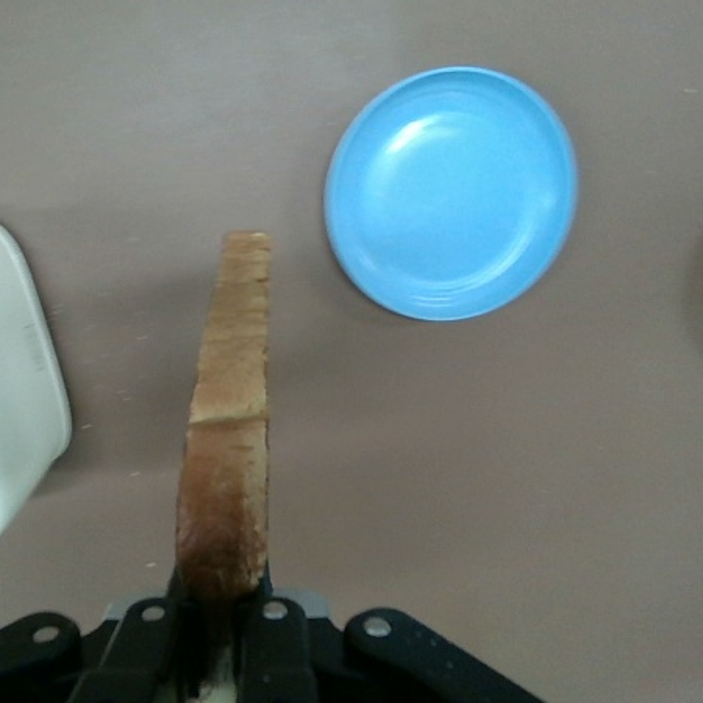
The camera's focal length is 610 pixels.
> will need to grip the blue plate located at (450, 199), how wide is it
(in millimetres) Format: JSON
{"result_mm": 201}
